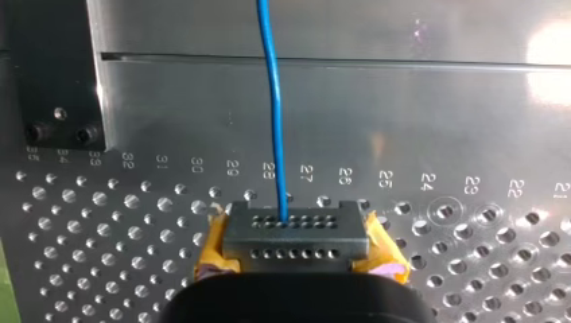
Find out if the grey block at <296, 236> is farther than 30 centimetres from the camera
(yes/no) no
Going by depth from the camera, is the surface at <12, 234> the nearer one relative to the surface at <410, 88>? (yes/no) no
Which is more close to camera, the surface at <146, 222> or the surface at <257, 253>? the surface at <257, 253>
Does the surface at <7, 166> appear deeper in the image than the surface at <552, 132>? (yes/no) yes
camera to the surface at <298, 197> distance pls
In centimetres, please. roughly 21 centimetres
